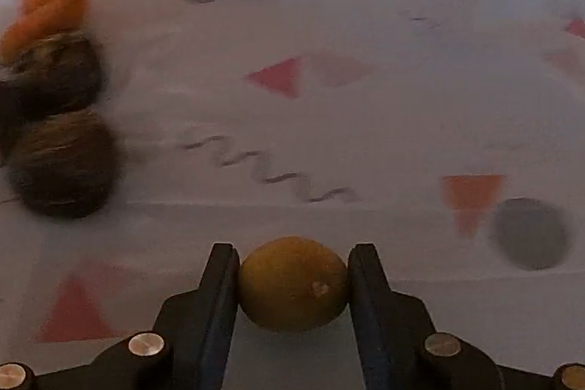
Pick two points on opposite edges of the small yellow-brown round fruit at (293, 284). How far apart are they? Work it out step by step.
Actual span ≈ 2.3 cm
Opposite edges: (293, 236), (293, 331)
Span in pixels = 331 - 236 = 95 px
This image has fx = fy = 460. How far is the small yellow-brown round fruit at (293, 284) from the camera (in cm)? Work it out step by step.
Depth = focal length · actual span / span in pixels = 460 · 2.3 / 95 = 11.1 cm
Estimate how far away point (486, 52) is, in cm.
20.4
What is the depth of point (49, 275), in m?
0.13
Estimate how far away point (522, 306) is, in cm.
12.2
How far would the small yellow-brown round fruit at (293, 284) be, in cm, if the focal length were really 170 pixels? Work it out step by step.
Depth = focal length · actual span / span in pixels = 170 · 2.3 / 95 = 4.1 cm
